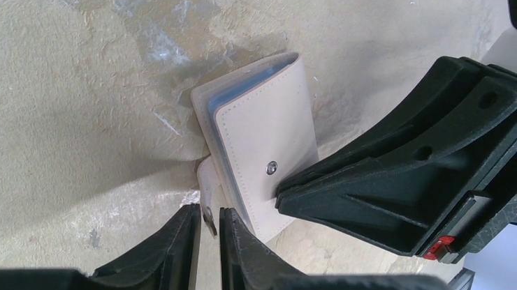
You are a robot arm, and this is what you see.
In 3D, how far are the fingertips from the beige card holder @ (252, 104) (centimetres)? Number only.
6.1
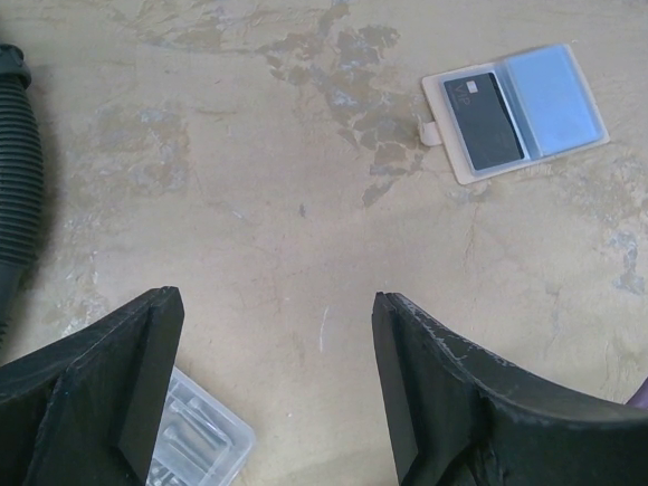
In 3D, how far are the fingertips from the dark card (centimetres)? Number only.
34.7
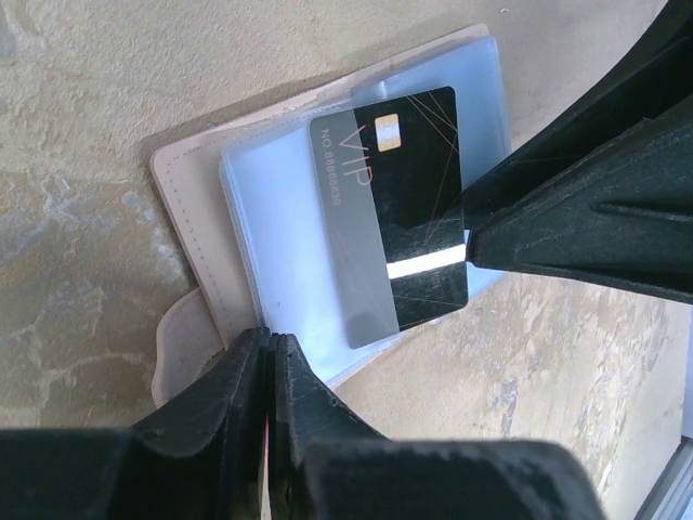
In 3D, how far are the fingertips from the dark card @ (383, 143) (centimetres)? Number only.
7.4
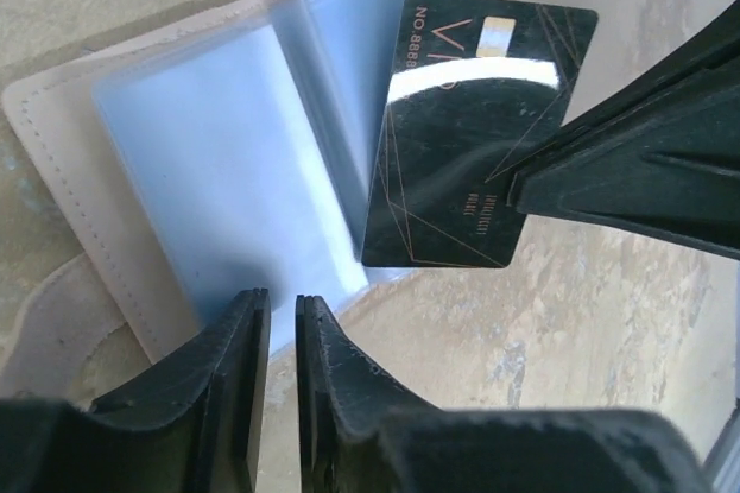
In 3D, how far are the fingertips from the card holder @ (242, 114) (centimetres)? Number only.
5.5
